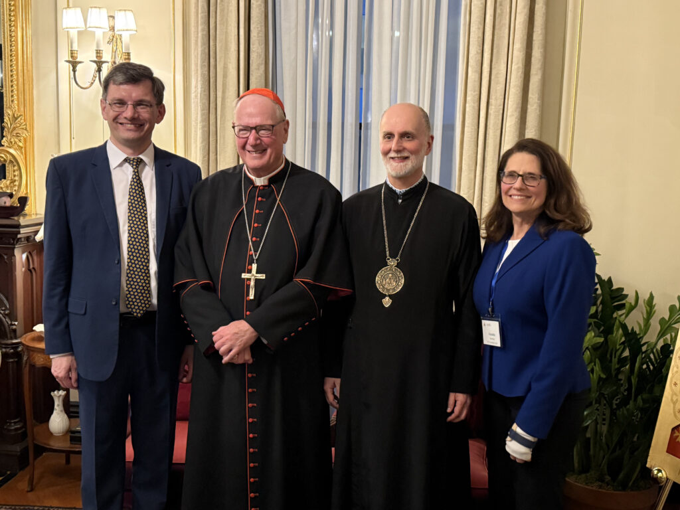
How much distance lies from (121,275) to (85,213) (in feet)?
0.84

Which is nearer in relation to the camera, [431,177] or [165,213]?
[165,213]

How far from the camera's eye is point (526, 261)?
201 centimetres

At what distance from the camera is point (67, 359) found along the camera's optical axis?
2.34m

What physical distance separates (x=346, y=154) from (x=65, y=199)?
2139 mm

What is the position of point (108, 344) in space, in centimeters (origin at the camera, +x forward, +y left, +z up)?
(227, 82, -32)

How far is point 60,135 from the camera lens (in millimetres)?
4121

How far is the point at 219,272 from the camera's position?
2.33 meters

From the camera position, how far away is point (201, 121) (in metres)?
3.94

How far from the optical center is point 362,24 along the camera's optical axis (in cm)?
402

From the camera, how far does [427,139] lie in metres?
2.36

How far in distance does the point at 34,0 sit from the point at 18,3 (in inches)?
4.8

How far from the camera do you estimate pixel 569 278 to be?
1902 millimetres

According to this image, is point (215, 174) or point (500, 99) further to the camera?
point (500, 99)

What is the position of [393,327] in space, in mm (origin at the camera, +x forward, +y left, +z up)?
(2250, -189, -257)

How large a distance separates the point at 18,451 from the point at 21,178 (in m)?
1.65

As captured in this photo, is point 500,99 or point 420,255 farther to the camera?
point 500,99

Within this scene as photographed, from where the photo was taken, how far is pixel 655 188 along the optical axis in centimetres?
346

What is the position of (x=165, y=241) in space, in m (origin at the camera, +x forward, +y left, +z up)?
(2.34, 0.64, 0.05)

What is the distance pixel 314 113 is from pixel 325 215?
197 centimetres

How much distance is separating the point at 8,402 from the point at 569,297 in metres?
3.10
